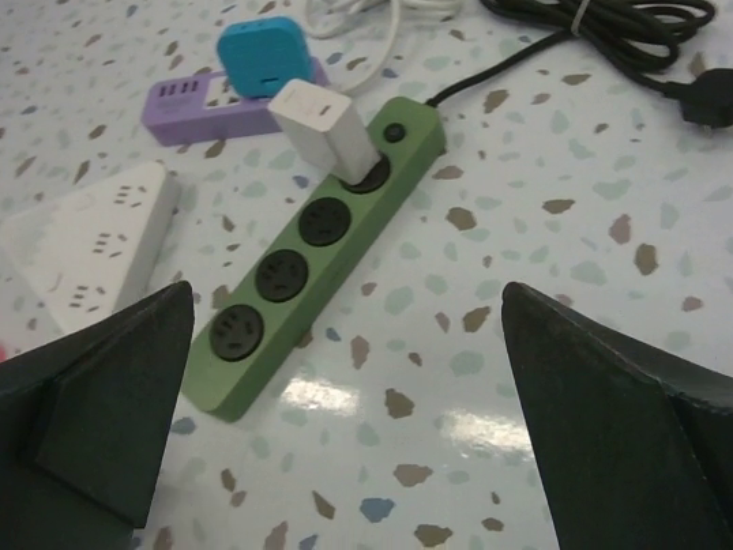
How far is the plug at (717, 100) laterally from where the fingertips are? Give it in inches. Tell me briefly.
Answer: Something like 8 inches right.
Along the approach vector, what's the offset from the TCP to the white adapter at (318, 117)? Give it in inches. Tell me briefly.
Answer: 7 inches from the fingertips.
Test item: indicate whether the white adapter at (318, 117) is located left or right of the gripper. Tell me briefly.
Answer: Left, as far as I can tell.
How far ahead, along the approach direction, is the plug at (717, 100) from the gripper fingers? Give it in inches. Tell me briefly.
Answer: 7 inches ahead.
